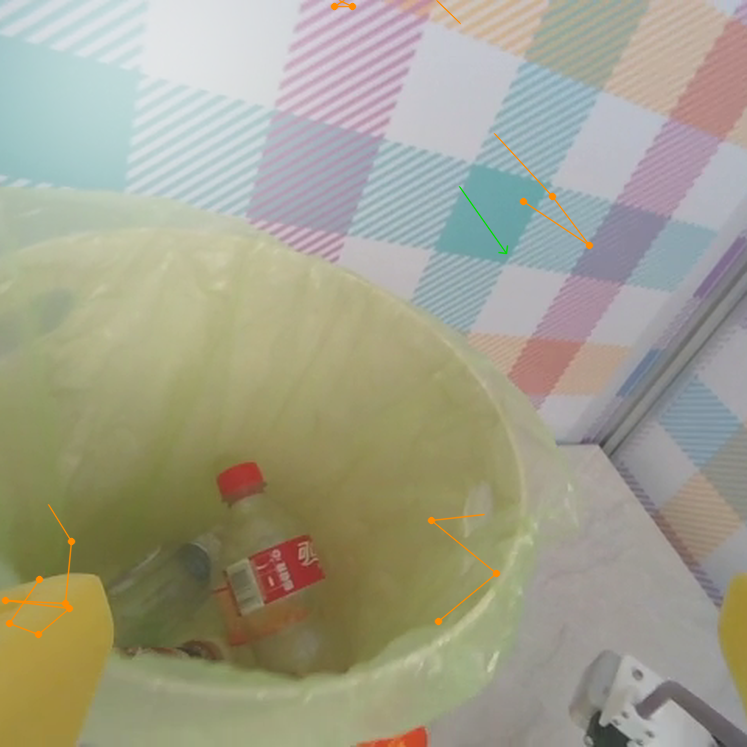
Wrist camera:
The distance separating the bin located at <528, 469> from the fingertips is 0.200 m.
